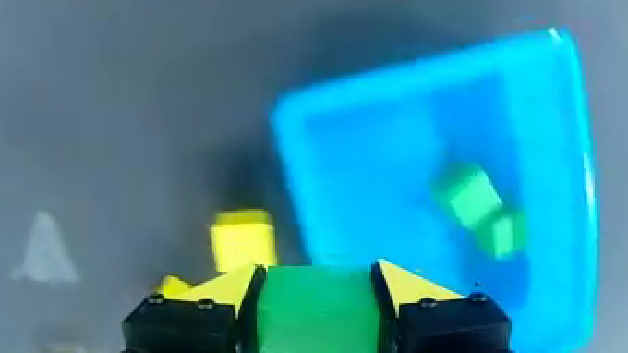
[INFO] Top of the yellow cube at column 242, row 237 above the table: 32 mm
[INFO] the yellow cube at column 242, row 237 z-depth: 209 mm
